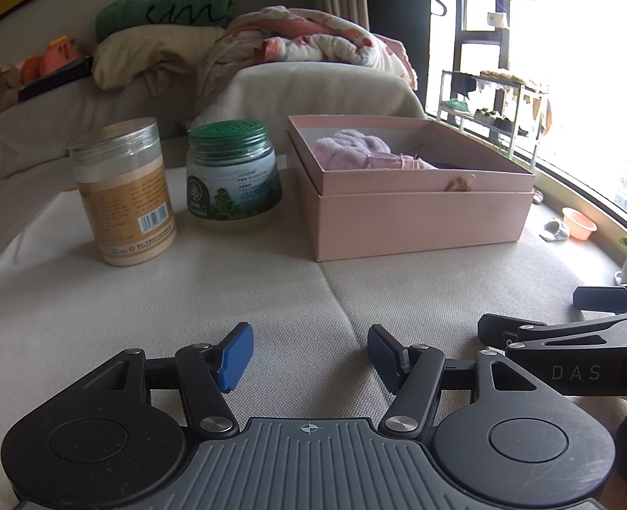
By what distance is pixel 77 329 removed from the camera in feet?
0.52

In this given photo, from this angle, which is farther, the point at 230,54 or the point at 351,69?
the point at 230,54

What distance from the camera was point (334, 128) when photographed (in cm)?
35.5

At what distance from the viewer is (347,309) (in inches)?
7.33

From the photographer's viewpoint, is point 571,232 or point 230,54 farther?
point 571,232

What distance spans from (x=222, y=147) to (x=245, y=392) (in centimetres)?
16.9

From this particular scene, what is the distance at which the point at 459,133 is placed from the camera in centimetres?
32.5

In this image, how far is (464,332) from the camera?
16.9 cm

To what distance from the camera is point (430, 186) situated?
0.20 m

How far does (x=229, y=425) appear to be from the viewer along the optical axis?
0.06 m

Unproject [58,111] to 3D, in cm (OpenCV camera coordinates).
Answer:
(-87.6, -49.7, 72.4)

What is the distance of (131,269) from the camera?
0.21 meters

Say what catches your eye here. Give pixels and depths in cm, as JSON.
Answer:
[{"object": "small pink cloth", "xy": [350, 152], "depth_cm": 24.7}, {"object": "tan scrap", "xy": [458, 184], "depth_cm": 20.5}, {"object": "beige-labelled jar", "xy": [125, 194], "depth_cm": 18.9}, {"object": "green-lidded jar", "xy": [232, 176], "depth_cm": 22.5}, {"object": "blanket", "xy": [307, 39], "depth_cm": 48.6}, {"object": "pink box", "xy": [415, 220], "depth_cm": 21.4}]

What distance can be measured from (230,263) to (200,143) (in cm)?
9.5

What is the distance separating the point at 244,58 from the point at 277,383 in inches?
26.04

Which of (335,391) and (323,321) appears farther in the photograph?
(323,321)

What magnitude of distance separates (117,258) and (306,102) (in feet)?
0.99

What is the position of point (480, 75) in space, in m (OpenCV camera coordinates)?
(1.222, -1.310, 1.777)
